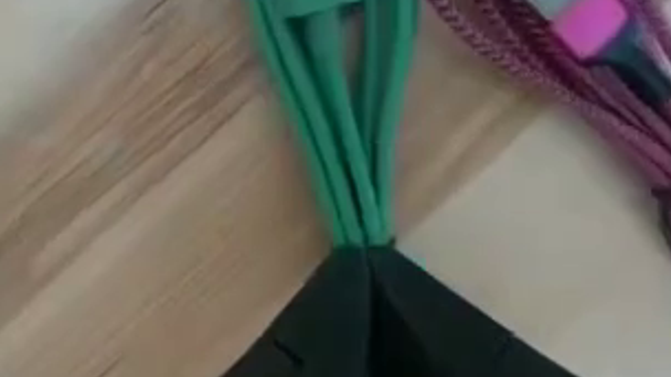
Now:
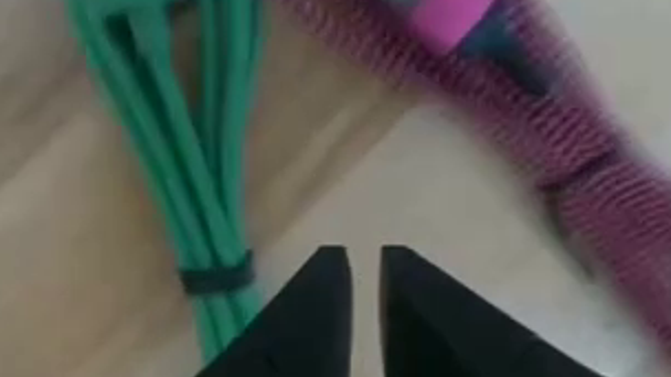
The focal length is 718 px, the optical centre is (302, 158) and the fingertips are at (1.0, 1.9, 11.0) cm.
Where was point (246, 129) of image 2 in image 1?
[400, 118]
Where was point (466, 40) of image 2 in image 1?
[597, 54]
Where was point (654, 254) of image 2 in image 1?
out of view
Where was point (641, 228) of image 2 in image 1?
out of view
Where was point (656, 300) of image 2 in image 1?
out of view
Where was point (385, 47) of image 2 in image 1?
[523, 56]
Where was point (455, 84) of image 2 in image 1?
[583, 93]
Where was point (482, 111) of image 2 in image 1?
[605, 118]
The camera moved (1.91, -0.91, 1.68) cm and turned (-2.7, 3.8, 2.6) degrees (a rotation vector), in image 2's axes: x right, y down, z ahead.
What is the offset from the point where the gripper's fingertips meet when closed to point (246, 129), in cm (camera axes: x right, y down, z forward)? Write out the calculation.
Match in image 1: (400, 118)
Lens distortion: small
Without the rotation = (400, 118) rotated by (2.7, -3.8, -2.6) degrees = (349, 81)
Shift in x = 349 - 246 = 103 px
Pixels from centre = 349 - 302 = 47 px
Depth = (focal length * move right - pixels from centre * move ahead) / shift = (718 * 1.91 - 47 * 1.68) / 103 = (1371.38 - 78.96) / 103 = 1292.42 / 103 = 12.5 cm
Right of the camera = (x - centre x) * depth / focal length = (246 - 302) * 12.5 / 718 = -1.0 cm
Down from the camera = (y - centre y) * depth / focal length = (129 - 158) * 12.5 / 718 = -0.5 cm
Offset = (right, down, depth) - fingertips = (-1.0, -0.5, 12.5) - (1.0, 1.9, 11.0) = (-2.0, -2.4, 1.5) cm
Between the fingers? no
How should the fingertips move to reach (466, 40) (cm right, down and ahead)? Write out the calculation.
Match in image 1: (597, 54)
Lens distortion: small
Without the rotation = (597, 54) rotated by (2.7, -3.8, -2.6) degrees = (539, 10)
Shift in x = 539 - 466 = 73 px
Pixels from centre = 539 - 302 = 237 px
Depth = (focal length * move right - pixels from centre * move ahead) / shift = (718 * 1.91 - 237 * 1.68) / 73 = (1371.38 - 398.16) / 73 = 973.22 / 73 = 13.3 cm
Right of the camera = (x - centre x) * depth / focal length = (466 - 302) * 13.3 / 718 = 3.0 cm
Down from the camera = (y - centre y) * depth / focal length = (40 - 158) * 13.3 / 718 = -2.2 cm
Offset = (right, down, depth) - fingertips = (3.0, -2.2, 13.3) - (1.0, 1.9, 11.0) = (2.0, -4.1, 2.3) cm
Between the fingers? no
